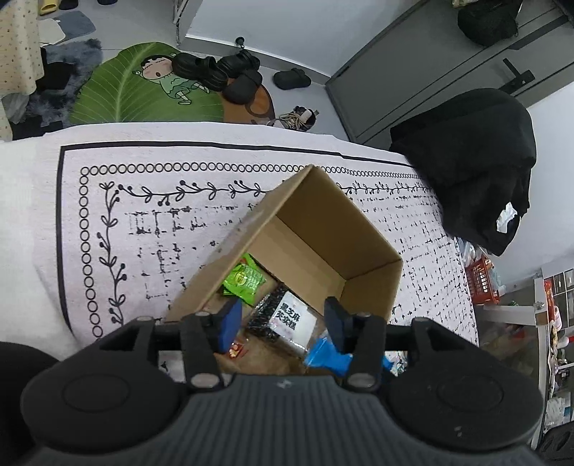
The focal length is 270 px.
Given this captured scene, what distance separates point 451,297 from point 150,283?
0.587 meters

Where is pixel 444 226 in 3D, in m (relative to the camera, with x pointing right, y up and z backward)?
(0.395, 0.031, -0.565)

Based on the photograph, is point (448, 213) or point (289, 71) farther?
point (289, 71)

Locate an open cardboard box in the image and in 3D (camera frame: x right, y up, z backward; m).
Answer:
(319, 229), at (0.043, 0.010, -0.309)

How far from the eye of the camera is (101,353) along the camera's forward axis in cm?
6.1

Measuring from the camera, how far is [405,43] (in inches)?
38.25

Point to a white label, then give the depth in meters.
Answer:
[283,315], 0.253 meters

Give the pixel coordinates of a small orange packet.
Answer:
[238, 350]

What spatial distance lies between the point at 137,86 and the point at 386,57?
1185 mm

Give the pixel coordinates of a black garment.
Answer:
[477, 161]

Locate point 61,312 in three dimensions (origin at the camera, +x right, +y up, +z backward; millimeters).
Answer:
(-189, -63, -162)

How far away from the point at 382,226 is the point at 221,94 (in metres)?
0.868

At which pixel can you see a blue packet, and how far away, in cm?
(325, 355), 17.4 cm

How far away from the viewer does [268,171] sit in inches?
13.47

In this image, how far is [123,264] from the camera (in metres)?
0.215

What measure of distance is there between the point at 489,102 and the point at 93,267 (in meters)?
0.848

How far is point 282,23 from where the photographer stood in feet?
3.067

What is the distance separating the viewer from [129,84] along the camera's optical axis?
72.7cm

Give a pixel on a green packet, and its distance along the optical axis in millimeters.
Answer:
(244, 281), 242 millimeters

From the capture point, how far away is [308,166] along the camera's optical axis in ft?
0.835

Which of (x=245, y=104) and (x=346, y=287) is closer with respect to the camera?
(x=346, y=287)

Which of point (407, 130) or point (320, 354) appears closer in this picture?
point (320, 354)

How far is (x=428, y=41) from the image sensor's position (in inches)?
34.36
